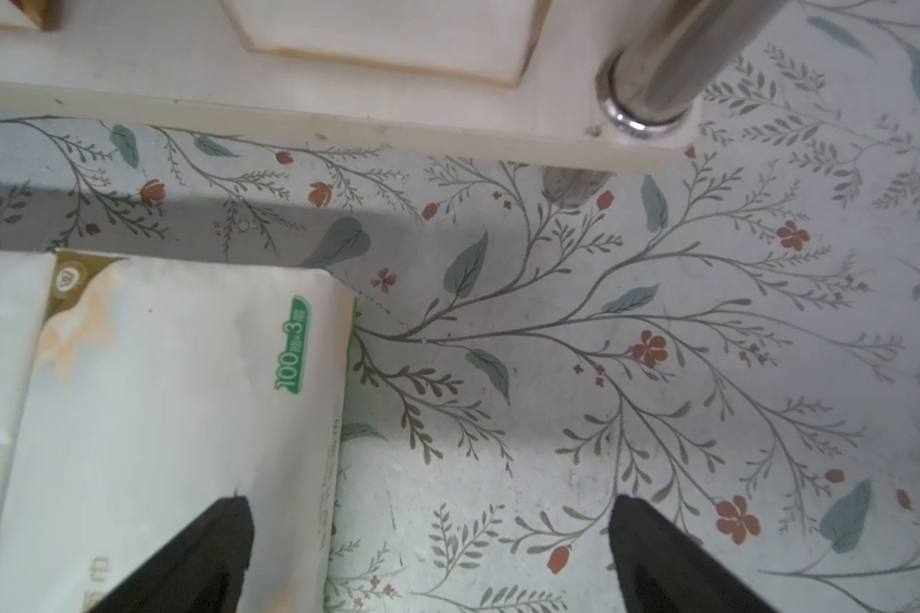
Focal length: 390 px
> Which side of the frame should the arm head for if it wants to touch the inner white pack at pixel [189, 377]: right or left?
left
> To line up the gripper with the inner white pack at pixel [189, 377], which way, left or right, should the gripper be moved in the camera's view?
left
